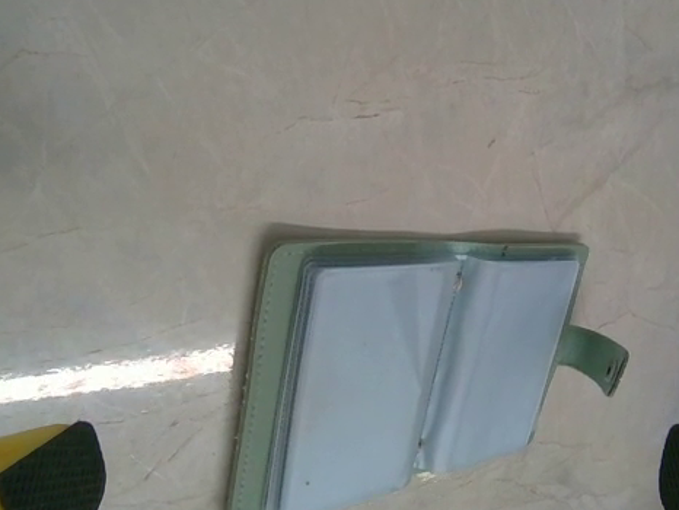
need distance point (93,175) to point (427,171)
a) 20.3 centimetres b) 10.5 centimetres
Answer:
b) 10.5 centimetres
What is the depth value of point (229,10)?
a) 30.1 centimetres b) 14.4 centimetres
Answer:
b) 14.4 centimetres
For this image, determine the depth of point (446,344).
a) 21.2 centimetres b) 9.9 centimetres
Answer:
a) 21.2 centimetres
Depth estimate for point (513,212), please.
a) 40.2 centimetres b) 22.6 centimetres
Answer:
b) 22.6 centimetres
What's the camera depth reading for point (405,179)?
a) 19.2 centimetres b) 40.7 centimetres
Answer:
a) 19.2 centimetres
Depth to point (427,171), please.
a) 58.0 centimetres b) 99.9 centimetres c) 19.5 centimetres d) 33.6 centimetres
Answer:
c) 19.5 centimetres
